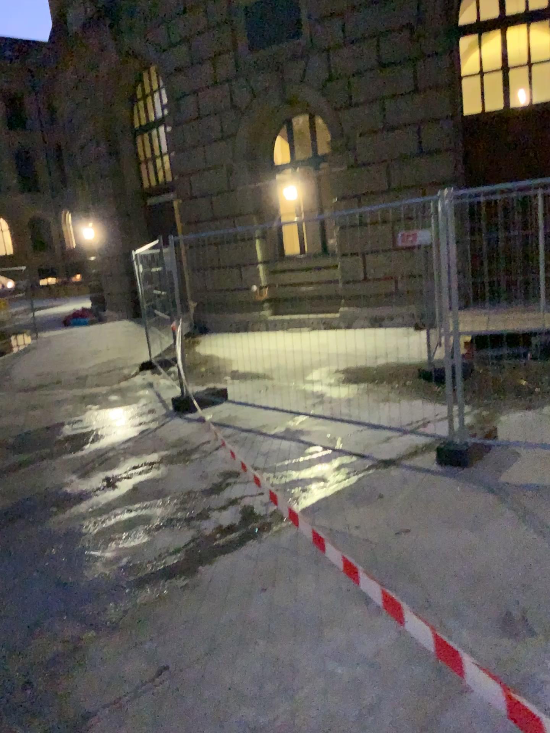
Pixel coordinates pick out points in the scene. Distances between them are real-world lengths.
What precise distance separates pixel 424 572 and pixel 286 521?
1.02m

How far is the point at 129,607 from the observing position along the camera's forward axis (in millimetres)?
2967

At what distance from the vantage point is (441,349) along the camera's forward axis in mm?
4551

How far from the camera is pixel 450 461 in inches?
172

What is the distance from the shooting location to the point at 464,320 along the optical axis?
4344 millimetres

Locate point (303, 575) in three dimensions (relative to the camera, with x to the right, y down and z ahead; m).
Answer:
(0.15, 1.11, 3.11)

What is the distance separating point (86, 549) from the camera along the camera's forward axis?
3.62 m

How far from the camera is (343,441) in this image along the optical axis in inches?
197

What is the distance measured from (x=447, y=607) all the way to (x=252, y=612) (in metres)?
0.88

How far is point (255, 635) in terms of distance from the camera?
2.66 m

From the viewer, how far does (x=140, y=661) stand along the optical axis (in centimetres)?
256

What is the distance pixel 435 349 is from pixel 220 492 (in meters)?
1.94

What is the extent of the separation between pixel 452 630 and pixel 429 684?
352mm

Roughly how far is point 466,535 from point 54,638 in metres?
2.15

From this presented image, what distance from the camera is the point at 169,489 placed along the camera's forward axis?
4422mm

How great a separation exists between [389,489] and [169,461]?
1876 mm

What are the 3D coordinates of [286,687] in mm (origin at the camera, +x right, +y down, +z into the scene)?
(49, 1264, 2338)

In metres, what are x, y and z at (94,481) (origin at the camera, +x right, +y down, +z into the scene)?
(-1.39, 0.95, 4.71)
